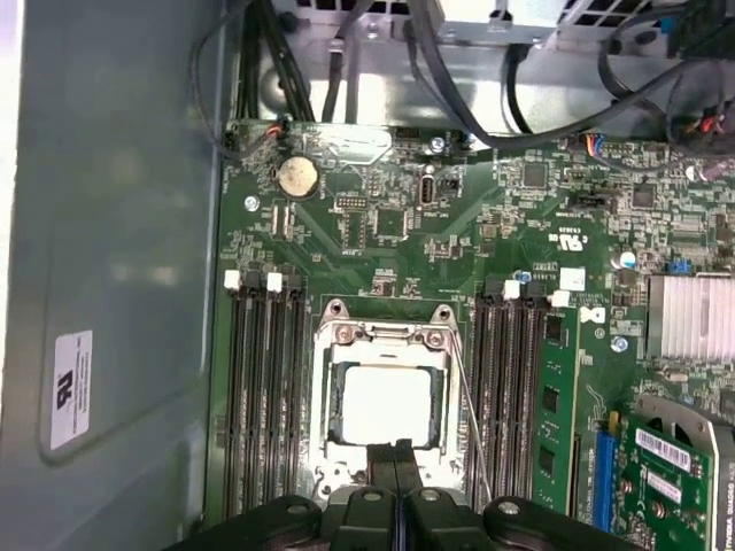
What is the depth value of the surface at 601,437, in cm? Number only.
23.1
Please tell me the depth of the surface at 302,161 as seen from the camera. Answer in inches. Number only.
9.0
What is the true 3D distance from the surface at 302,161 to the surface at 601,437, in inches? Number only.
8.2
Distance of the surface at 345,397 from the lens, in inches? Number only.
8.9
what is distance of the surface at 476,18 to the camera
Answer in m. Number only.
0.155
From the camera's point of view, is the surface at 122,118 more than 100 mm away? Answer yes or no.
yes
